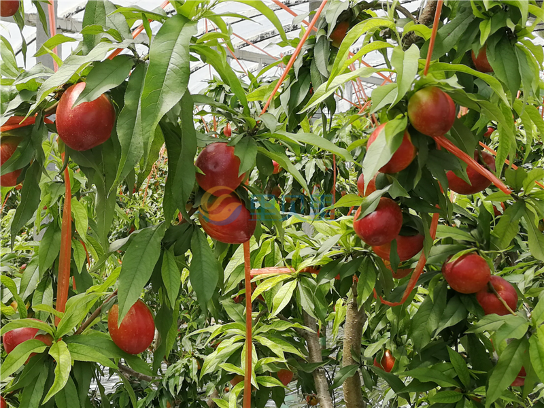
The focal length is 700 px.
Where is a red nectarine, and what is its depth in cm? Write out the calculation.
Pixel: (83, 120)
Edges: (64, 91), (100, 143)
Size in the image = sqrt((100 - 64)^2 + (143 - 91)^2) = 63 px
Physical size ≈ 6.8 cm
Depth = focal length * physical size / size in the image = 700 * 6.8 / 63 = 75.6 cm
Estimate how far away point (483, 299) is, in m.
1.070
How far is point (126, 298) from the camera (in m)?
0.782
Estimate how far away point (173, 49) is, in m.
0.716
